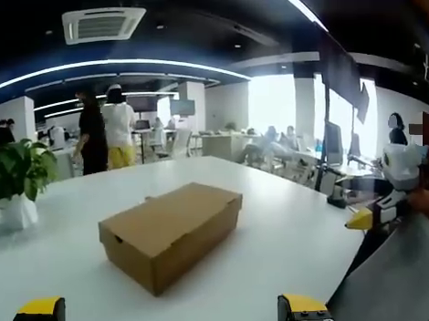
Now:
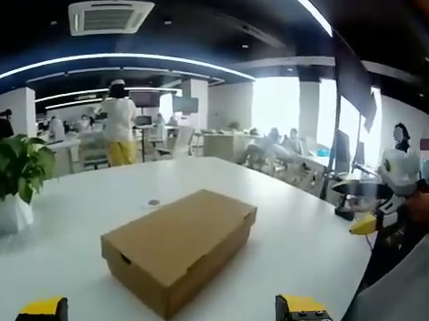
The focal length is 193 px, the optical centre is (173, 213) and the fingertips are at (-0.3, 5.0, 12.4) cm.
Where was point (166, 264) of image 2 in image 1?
[153, 241]
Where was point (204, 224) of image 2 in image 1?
[191, 209]
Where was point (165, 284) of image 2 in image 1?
[151, 256]
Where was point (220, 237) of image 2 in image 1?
[204, 219]
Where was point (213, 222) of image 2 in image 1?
[197, 207]
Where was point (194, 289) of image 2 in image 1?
[184, 267]
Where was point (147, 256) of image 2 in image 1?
[137, 236]
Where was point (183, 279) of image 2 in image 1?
[169, 253]
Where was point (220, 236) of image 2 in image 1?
[204, 218]
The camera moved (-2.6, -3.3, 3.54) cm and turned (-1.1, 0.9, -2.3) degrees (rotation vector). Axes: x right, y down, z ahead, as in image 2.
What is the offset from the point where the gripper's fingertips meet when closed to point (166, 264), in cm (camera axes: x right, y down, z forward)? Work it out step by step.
Same point in image 1: (153, 241)
Lens distortion: small
Corrected for the turn = (153, 241) rotated by (1.1, -0.9, 2.3) degrees = (149, 236)
Parallax in y = 236 - 264 = -28 px
Pixels from centre = 236 - 213 = 23 px
Depth = (focal length · move down - pixels from centre · move ahead) / parallax = (193 · (-3.3) - 23 · 3.54) / (-28) = (-636.9 - 81.42) / (-28) = -718.32 / (-28) = 25.7 cm
Right of the camera = (x - centre x) · depth / focal length = (166 - 173) · 25.7 / 193 = -0.9 cm
Down from the camera = (y - centre y) · depth / focal length = (264 - 213) · 25.7 / 193 = 6.8 cm
Offset = (right, down, depth) - fingertips = (-0.9, 6.8, 25.7) - (-0.3, 5.0, 12.4) = (-0.6, 1.8, 13.3) cm
If I closed now, would that point be between the fingertips? no
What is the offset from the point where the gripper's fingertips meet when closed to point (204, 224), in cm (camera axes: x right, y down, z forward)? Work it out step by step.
Same point in image 1: (191, 209)
Lens distortion: small
Corrected for the turn = (191, 209) rotated by (1.1, -0.9, 2.3) degrees = (188, 206)
Parallax in y = 206 - 224 = -18 px
Pixels from centre = 206 - 213 = -7 px
Depth = (focal length · move down - pixels from centre · move ahead) / parallax = (193 · (-3.3) - (-7) · 3.54) / (-18) = (-636.9 - (-24.78)) / (-18) = -612.12 / (-18) = 34.0 cm
Right of the camera ≈ 5.6 cm
Down from the camera ≈ 2.0 cm
Offset = (right, down, depth) - fingertips = (5.6, 2.0, 34.0) - (-0.3, 5.0, 12.4) = (5.9, -3.0, 21.6) cm
If I closed now, would that point be between the fingertips? no
